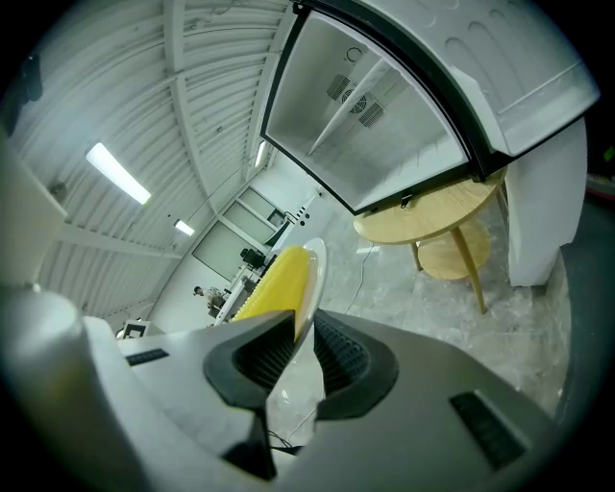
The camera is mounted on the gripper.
In this image, the depth of the surface at [218, 203] is roughly 14.5 feet.
The distance between the lens and the surface at [208, 203] is 12.4 feet.
The 3D distance between the surface at [208, 203] and the surface at [369, 295] comes to 15.3 feet.
